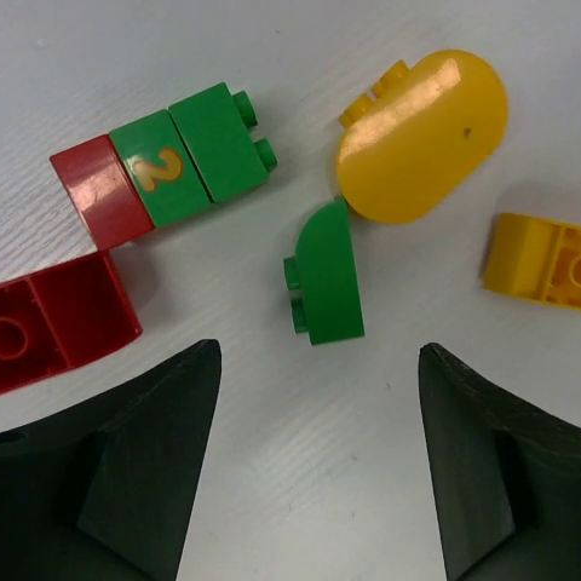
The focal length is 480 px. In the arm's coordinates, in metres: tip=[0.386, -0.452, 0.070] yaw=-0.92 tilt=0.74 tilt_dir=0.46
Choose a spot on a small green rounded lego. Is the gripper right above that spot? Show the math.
Small green rounded lego: pixel (327, 272)
Going straight down, the gripper lands at: (310, 342)
Offset right in the image ~ 0.006 m
Offset up in the image ~ 0.024 m
Image right, in the arm's axes = (cos(yaw), sin(yaw)) = (cos(-0.92), sin(-0.92)) = (0.606, -0.796)
Image up, in the arm's axes = (-sin(yaw), cos(yaw)) = (0.796, 0.606)
Move = offset right * image right + offset up * image up = 0.006 * (0.606, -0.796) + 0.024 * (0.796, 0.606) = (0.023, 0.010) m
Target = tip + move = (0.386, -0.452) + (0.023, 0.010) = (0.409, -0.442) m
Distance to move = sqrt(0.023**2 + 0.010**2) = 0.025 m
Lined up (within 0.02 m)? 0.025 >= 0.02, so no
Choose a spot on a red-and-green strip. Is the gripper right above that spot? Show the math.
Red-and-green strip: pixel (182, 164)
Going straight down, the gripper lands at: (310, 342)
Offset right in the image ~ -0.039 m
Offset up in the image ~ 0.057 m
Image right, in the arm's axes = (cos(yaw), sin(yaw)) = (cos(-0.92), sin(-0.92)) = (0.606, -0.796)
Image up, in the arm's axes = (-sin(yaw), cos(yaw)) = (0.796, 0.606)
Move = offset right * image right + offset up * image up = -0.039 * (0.606, -0.796) + 0.057 * (0.796, 0.606) = (0.022, 0.066) m
Target = tip + move = (0.386, -0.452) + (0.022, 0.066) = (0.408, -0.386) m
Distance to move = sqrt(0.022**2 + 0.066**2) = 0.070 m
Lined up (within 0.02 m)? 0.070 >= 0.02, so no
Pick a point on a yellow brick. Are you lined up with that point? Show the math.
Yellow brick: pixel (567, 262)
Going straight down, the gripper lands at: (310, 342)
Offset right in the image ~ 0.100 m
Offset up in the image ~ 0.027 m
Image right, in the arm's axes = (cos(yaw), sin(yaw)) = (cos(-0.92), sin(-0.92)) = (0.606, -0.796)
Image up, in the arm's axes = (-sin(yaw), cos(yaw)) = (0.796, 0.606)
Move = offset right * image right + offset up * image up = 0.100 * (0.606, -0.796) + 0.027 * (0.796, 0.606) = (0.082, -0.063) m
Target = tip + move = (0.386, -0.452) + (0.082, -0.063) = (0.468, -0.515) m
Distance to move = sqrt(0.082**2 + (-0.063)**2) = 0.103 m
Lined up (within 0.02 m)? 0.103 >= 0.02, so no
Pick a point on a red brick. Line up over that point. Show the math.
Red brick: pixel (35, 328)
Going straight down, the gripper lands at: (310, 342)
Offset right in the image ~ -0.083 m
Offset up in the image ~ 0.008 m
Image right, in the arm's axes = (cos(yaw), sin(yaw)) = (cos(-0.92), sin(-0.92)) = (0.606, -0.796)
Image up, in the arm's axes = (-sin(yaw), cos(yaw)) = (0.796, 0.606)
Move = offset right * image right + offset up * image up = -0.083 * (0.606, -0.796) + 0.008 * (0.796, 0.606) = (-0.044, 0.071) m
Target = tip + move = (0.386, -0.452) + (-0.044, 0.071) = (0.342, -0.381) m
Distance to move = sqrt((-0.044)**2 + 0.071**2) = 0.084 m
Lined up before the move (within 0.02 m)? 0.084 >= 0.02, so no
